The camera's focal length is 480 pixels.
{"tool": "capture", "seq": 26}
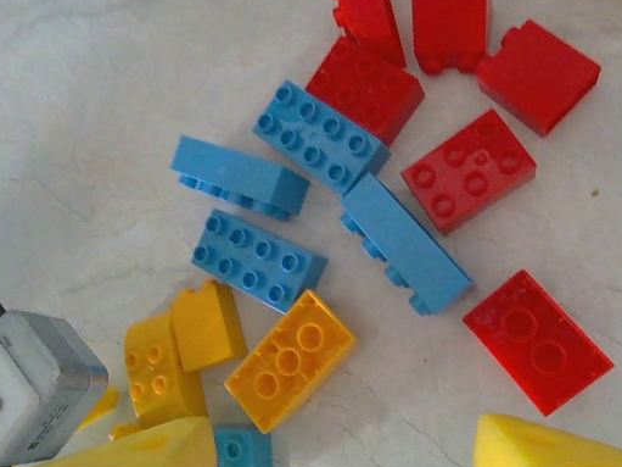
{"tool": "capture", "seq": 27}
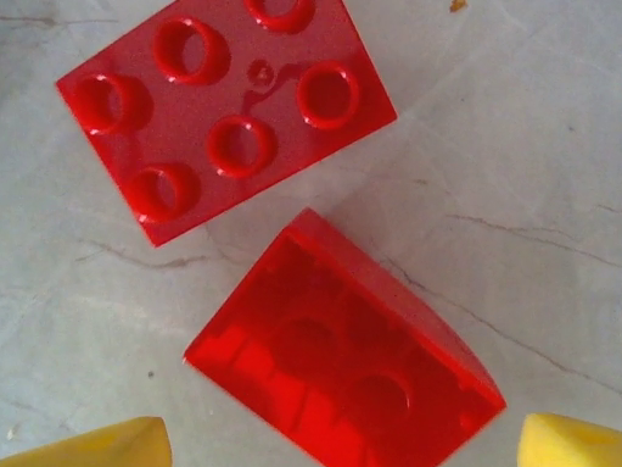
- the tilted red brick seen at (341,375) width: 2 inches
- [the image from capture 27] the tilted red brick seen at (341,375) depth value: 3 inches
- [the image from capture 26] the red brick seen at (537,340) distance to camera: 7 inches
